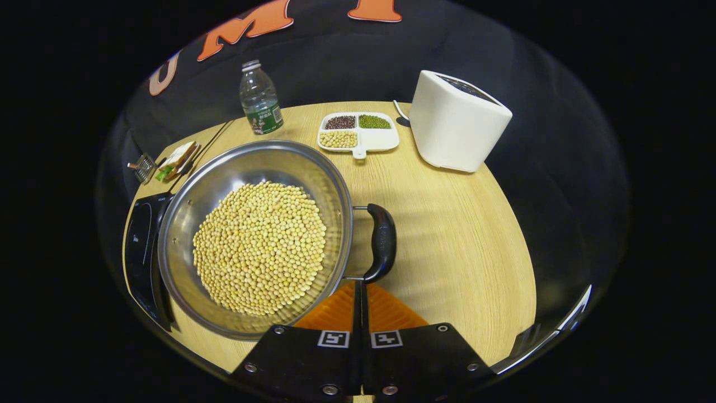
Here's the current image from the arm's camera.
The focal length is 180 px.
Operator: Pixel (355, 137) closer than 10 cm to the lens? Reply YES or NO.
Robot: NO
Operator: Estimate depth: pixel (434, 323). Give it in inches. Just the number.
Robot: 6.2
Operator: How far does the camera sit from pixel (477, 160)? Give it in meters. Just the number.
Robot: 0.230
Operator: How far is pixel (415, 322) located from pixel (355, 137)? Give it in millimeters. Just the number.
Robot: 301
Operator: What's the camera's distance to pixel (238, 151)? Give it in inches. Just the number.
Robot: 8.2
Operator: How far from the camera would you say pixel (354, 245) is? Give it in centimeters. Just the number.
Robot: 20.8
